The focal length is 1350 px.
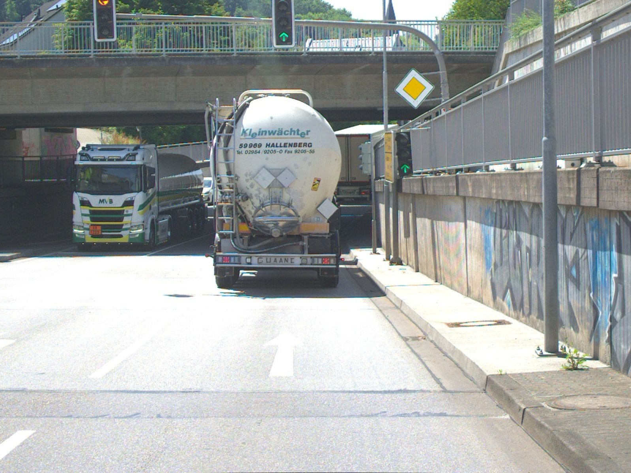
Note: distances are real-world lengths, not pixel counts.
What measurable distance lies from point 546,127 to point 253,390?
538 centimetres

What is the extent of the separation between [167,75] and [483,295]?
28.6m

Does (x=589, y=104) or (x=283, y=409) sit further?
(x=589, y=104)

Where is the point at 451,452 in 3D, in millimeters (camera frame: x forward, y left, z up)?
(8826, -888, -1401)

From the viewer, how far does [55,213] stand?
195 feet

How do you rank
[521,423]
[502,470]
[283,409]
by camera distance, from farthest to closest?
[283,409]
[521,423]
[502,470]

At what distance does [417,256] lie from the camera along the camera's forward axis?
1351 inches

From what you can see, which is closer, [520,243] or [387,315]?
[520,243]

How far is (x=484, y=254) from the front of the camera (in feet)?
68.0

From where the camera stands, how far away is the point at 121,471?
815cm

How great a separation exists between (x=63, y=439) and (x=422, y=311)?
1092 cm

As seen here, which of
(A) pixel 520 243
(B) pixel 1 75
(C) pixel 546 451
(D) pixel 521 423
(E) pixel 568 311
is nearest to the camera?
(C) pixel 546 451

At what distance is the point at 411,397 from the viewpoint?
37.9ft

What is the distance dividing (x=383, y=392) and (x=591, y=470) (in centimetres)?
414

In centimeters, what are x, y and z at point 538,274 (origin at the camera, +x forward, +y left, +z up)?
(1584, -261, -45)

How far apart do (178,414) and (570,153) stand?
5458 mm

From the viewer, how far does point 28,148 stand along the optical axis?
218 ft

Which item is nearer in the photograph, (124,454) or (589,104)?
(124,454)

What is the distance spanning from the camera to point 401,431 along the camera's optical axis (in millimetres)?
9652

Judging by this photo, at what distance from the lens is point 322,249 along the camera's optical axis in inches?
990

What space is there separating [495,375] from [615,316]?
3.81ft

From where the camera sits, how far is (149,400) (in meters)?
11.2

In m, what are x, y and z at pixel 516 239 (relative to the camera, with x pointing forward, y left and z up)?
(17.46, -2.60, -0.04)
